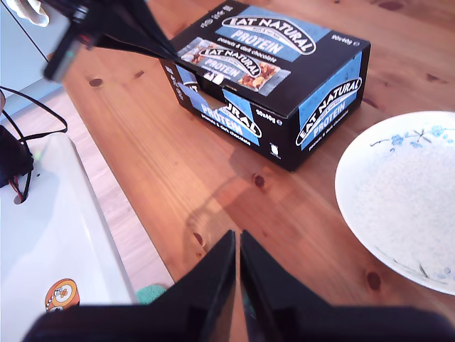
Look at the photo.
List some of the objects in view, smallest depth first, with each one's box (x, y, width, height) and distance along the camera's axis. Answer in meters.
- white plate: [335, 111, 120, 183]; 0.335 m
- black snack bar box: [161, 1, 209, 170]; 0.342 m

